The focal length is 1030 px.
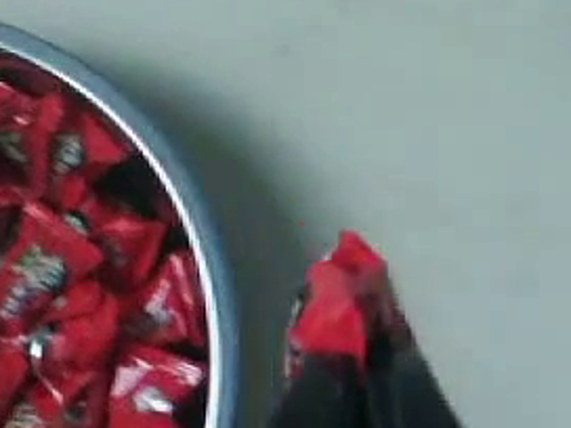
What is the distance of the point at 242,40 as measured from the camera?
34.9cm

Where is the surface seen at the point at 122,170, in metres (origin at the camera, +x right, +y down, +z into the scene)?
(-0.051, -0.014, 0.330)

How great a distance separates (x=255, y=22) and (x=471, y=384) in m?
0.139

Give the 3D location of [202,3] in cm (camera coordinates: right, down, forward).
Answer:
(-2.8, -7.2, 35.2)

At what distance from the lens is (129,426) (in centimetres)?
31.1

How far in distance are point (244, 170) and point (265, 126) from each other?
0.016 meters

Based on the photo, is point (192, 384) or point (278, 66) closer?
point (192, 384)

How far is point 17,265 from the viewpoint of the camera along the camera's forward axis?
325 millimetres

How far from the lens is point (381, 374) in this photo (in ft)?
0.356

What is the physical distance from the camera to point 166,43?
0.351 m

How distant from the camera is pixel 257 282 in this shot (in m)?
0.335

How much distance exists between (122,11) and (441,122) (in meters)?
0.115

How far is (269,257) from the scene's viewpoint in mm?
336

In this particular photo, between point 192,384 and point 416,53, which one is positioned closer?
point 192,384

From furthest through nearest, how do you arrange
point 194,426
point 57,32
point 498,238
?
point 57,32
point 498,238
point 194,426

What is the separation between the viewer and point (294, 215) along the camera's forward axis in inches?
13.29

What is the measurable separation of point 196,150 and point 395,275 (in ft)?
0.255

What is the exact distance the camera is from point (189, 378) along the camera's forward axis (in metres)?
0.309

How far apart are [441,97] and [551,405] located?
104 millimetres

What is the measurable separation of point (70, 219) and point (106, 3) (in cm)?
8.0

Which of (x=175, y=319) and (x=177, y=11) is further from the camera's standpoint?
(x=177, y=11)

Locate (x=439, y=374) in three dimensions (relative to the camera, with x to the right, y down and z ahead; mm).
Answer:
(48, 50, 325)

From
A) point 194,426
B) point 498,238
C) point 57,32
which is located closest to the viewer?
point 194,426
